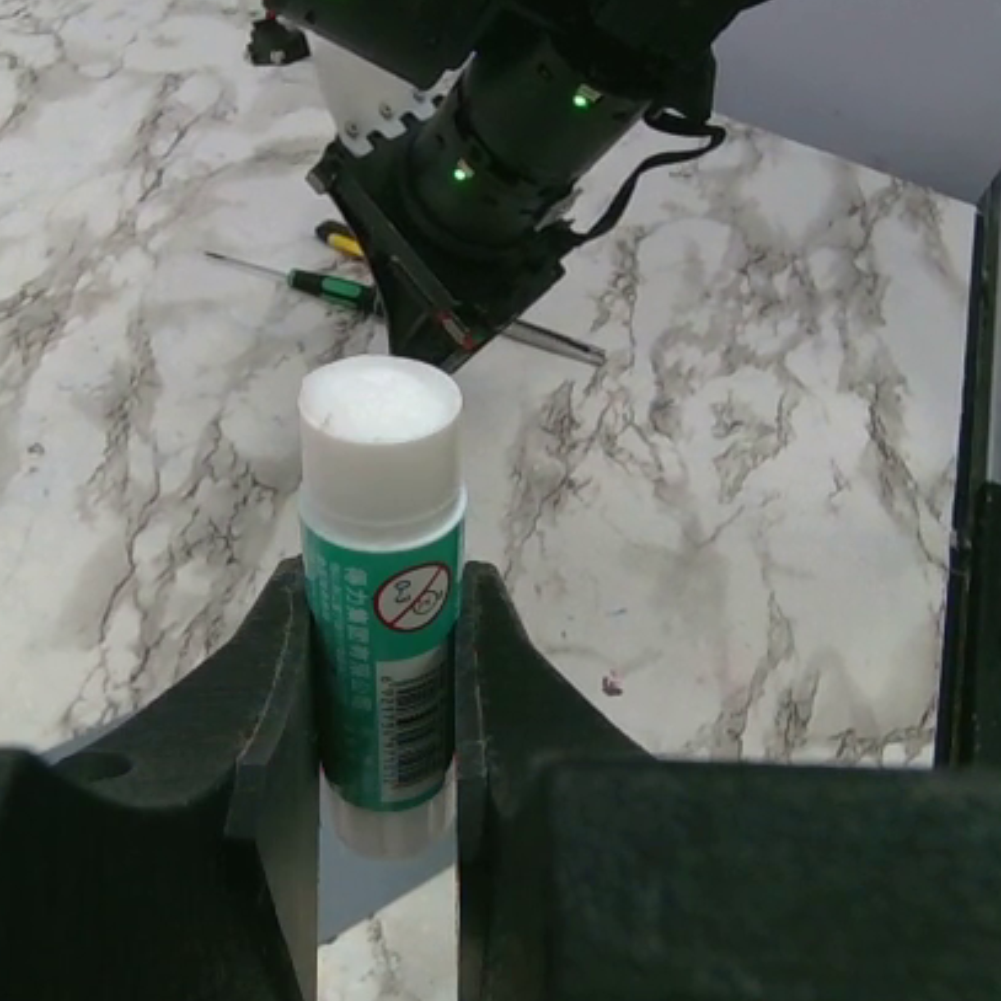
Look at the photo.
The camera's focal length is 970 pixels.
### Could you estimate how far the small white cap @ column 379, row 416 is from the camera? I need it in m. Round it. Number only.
0.10

